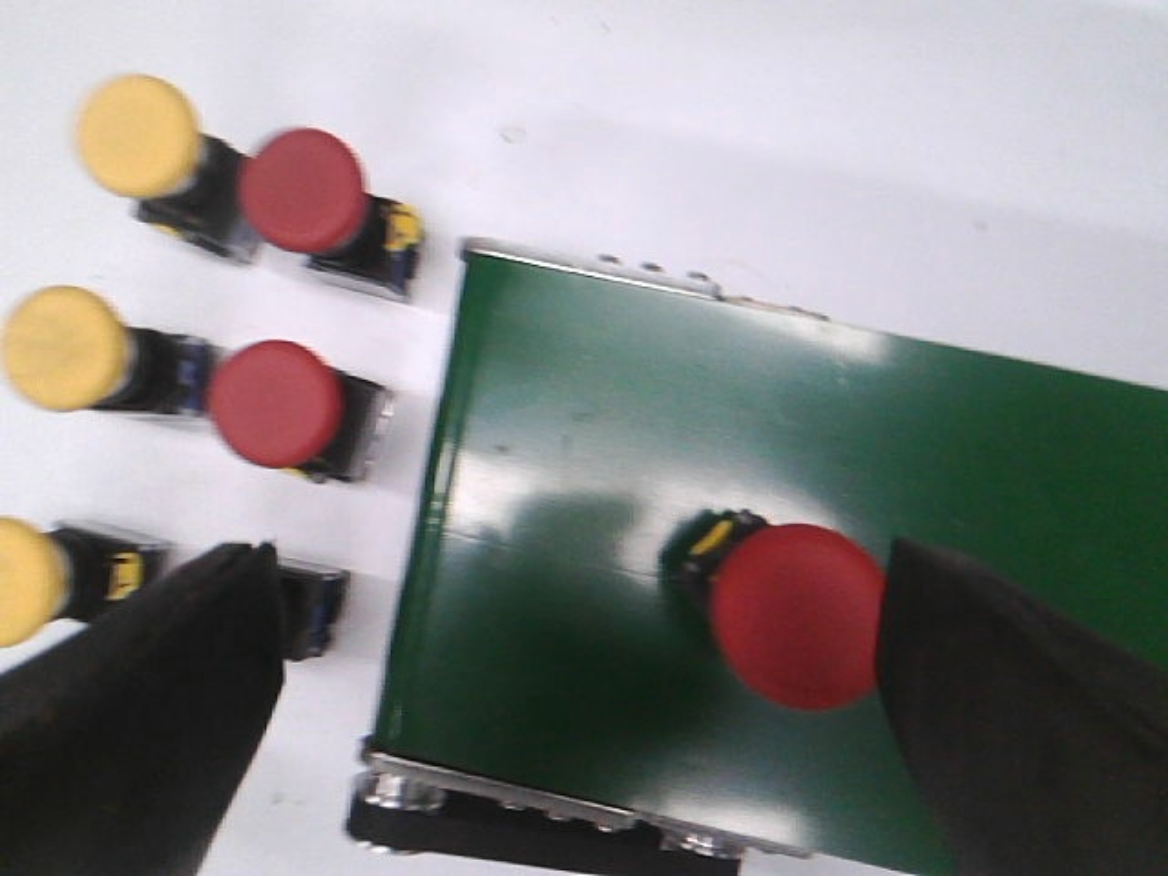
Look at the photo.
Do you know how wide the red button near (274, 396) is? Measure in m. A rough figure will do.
Roughly 0.04m
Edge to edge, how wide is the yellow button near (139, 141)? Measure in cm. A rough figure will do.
Roughly 4cm
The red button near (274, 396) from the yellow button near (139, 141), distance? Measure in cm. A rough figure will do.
Roughly 9cm
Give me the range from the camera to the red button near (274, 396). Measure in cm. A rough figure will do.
Roughly 26cm
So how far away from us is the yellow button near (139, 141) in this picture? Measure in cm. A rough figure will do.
Roughly 27cm
